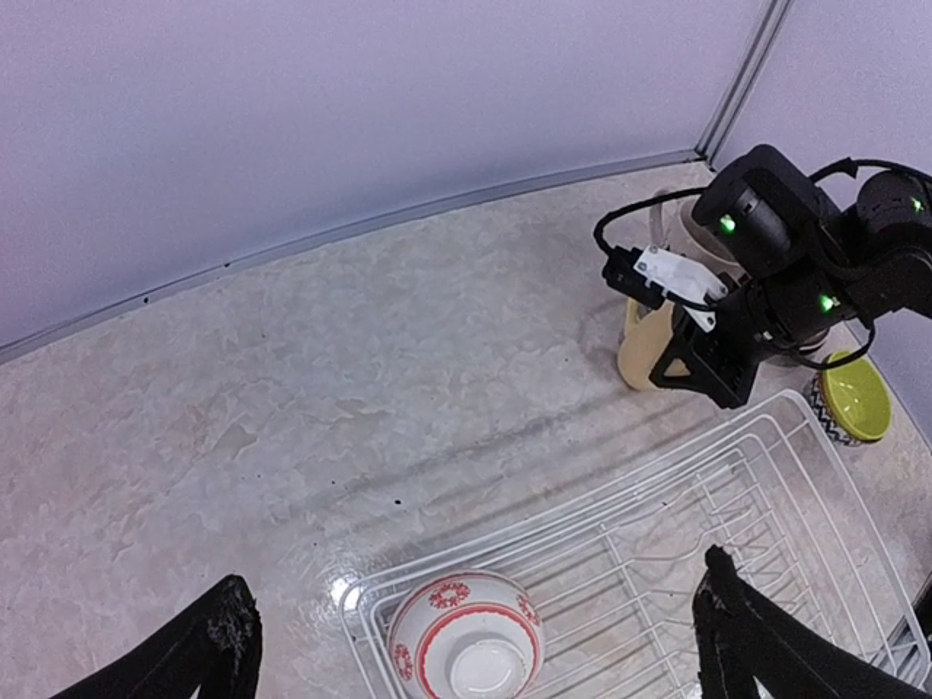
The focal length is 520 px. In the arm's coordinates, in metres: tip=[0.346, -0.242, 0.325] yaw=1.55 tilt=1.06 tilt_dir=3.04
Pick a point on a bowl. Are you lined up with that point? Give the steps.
Bowl: pixel (468, 632)
Spot straight below the gripper: (425, 641)
Offset right in the picture ≈ 0.026 m
Offset up in the picture ≈ 0.006 m
Picture right, in the arm's axes = (cos(yaw), sin(yaw)) = (cos(1.55), sin(1.55)) = (0.021, 1.000)
Picture up, in the arm's axes = (-sin(yaw), cos(yaw)) = (-1.000, 0.021)
Move = offset right × picture right + offset up × picture up = 0.026 × (0.021, 1.000) + 0.006 × (-1.000, 0.021) = (-0.005, 0.026) m
Target = tip + move = (0.346, -0.242) + (-0.005, 0.026) = (0.341, -0.216) m
Distance to move = √((-0.005)² + 0.026²) = 0.026 m
Lined up (within 0.02 m)? 0.026 ≥ 0.02, so no
